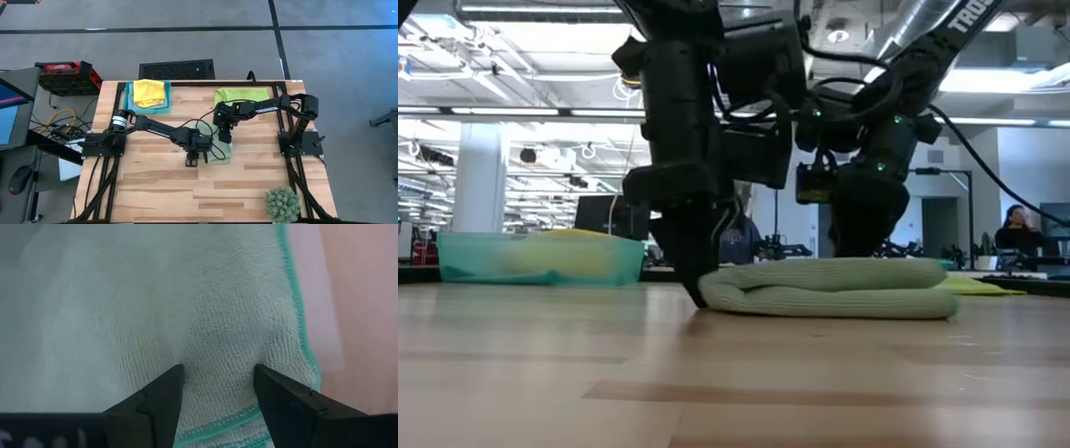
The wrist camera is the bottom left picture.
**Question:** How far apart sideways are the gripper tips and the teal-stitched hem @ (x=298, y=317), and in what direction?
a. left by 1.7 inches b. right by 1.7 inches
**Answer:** b. right by 1.7 inches

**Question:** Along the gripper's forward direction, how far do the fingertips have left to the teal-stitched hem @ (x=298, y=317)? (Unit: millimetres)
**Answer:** 10 millimetres

